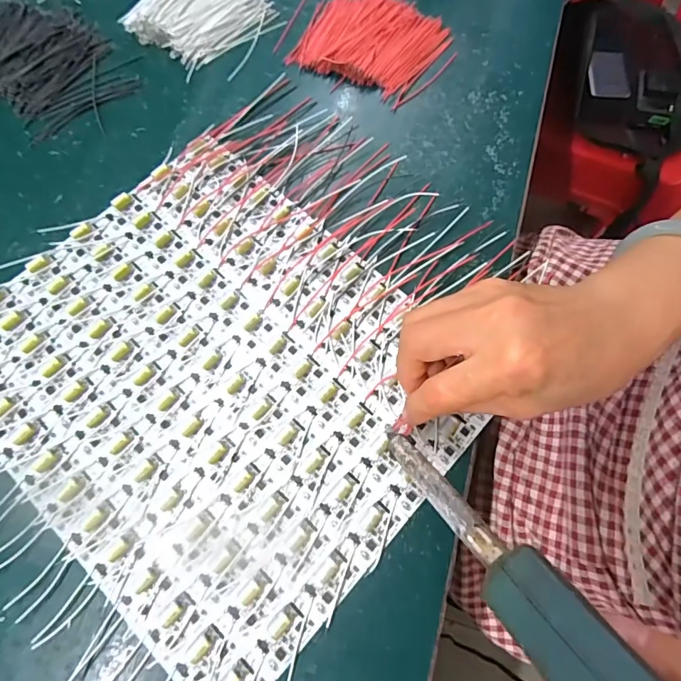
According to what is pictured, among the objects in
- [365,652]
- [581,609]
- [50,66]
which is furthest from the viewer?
[50,66]

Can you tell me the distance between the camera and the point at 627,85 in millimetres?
598

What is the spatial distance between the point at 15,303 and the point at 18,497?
0.12 meters

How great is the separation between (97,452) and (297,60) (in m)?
0.33

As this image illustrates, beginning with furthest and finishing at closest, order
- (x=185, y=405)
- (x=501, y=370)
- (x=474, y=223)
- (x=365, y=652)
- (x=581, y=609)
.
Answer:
(x=474, y=223)
(x=185, y=405)
(x=365, y=652)
(x=501, y=370)
(x=581, y=609)

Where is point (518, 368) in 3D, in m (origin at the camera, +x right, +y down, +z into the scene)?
(0.078, 0.012, 0.202)

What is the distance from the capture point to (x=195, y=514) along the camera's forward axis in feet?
0.88

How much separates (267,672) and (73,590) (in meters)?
0.11

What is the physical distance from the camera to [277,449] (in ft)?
0.92

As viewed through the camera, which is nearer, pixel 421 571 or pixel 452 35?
pixel 421 571

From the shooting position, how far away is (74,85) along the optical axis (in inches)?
14.53

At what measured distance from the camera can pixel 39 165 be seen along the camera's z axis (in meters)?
0.35

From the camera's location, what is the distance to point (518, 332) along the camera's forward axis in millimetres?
207

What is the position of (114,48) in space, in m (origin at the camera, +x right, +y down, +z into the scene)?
(-0.187, -0.243, 0.387)

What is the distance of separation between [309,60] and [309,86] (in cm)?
2.6

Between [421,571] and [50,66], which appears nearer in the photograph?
[421,571]

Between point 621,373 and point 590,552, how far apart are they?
15.5 centimetres

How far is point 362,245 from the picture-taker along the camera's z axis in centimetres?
32.0

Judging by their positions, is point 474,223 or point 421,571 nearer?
point 421,571

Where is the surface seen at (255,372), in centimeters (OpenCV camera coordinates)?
(-5.3, 2.0, 29.4)

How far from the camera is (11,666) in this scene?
246 millimetres

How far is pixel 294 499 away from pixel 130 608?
0.10m

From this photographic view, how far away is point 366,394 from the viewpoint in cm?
28.9
